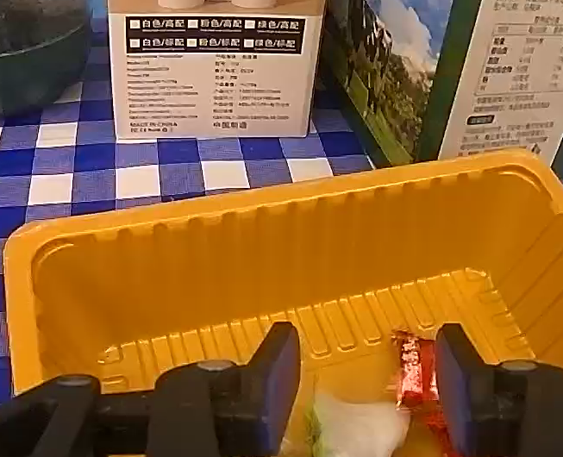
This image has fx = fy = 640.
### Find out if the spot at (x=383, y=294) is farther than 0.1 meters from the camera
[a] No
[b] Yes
[b] Yes

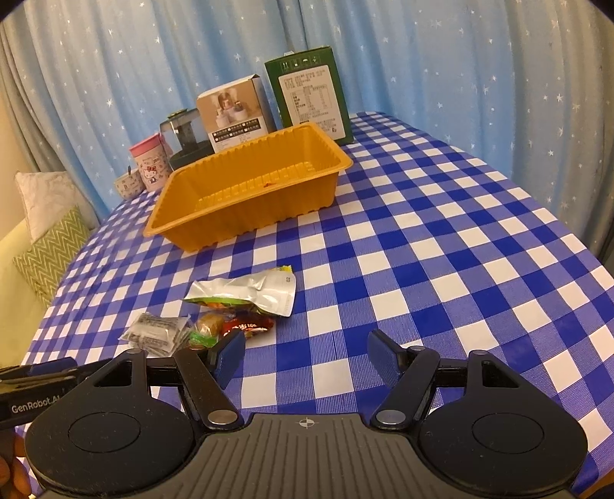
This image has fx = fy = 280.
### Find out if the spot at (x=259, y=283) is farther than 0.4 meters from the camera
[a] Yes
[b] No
[b] No

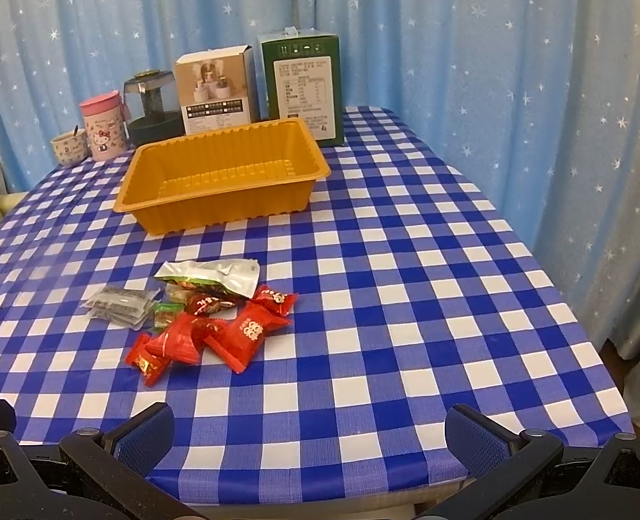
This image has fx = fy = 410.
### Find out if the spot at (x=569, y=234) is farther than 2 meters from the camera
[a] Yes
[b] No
[b] No

